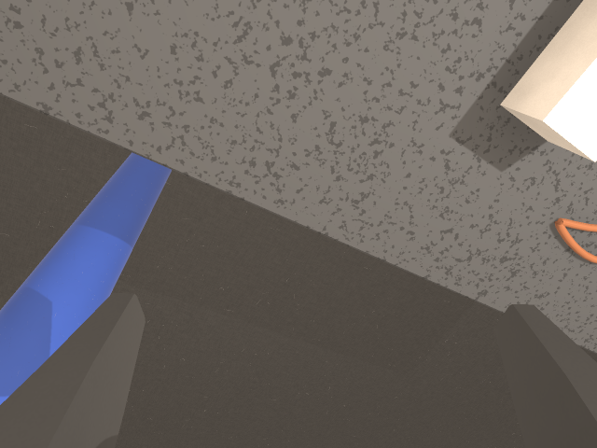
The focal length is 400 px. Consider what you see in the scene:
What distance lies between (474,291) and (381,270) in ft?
3.651

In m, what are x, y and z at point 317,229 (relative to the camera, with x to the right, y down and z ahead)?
(0.014, 0.004, 0.283)

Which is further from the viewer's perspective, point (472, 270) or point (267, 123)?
point (472, 270)

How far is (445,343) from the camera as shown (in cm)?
163.5

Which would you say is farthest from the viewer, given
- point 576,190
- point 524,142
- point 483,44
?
point 576,190

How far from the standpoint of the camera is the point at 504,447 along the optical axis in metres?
2.038

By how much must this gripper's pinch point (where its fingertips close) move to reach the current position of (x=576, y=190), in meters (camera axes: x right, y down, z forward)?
(0.196, -0.050, 0.171)

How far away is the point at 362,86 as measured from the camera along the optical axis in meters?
0.239

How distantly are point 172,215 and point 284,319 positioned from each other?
1.870 feet

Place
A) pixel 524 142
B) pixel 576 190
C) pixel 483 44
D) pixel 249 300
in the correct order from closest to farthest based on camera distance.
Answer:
pixel 483 44, pixel 524 142, pixel 576 190, pixel 249 300

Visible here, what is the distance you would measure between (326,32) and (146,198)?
21.58 inches

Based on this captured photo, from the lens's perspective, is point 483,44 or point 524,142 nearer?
point 483,44

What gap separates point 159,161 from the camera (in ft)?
0.814

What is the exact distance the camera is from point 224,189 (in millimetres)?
262

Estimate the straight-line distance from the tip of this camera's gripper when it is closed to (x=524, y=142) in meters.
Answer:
0.222

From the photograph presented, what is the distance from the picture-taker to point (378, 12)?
0.221 meters

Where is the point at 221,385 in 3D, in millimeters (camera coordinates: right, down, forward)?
(-312, 655, 1614)

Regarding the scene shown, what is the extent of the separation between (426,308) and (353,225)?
4.482 ft

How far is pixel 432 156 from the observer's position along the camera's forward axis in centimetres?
26.6

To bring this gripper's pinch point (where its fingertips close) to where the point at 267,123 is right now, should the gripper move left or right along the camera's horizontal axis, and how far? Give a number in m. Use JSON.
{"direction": "left", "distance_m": 0.026}

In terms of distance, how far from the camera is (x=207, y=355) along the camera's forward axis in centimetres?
152.7

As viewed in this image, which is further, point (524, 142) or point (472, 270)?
point (472, 270)

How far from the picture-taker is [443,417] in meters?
1.867

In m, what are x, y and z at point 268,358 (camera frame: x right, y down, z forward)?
(-0.119, 0.531, 1.570)

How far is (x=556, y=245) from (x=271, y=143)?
238 millimetres

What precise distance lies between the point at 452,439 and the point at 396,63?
2185mm

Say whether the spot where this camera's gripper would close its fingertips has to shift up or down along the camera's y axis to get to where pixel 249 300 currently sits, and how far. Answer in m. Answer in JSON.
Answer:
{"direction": "down", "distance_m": 0.245}
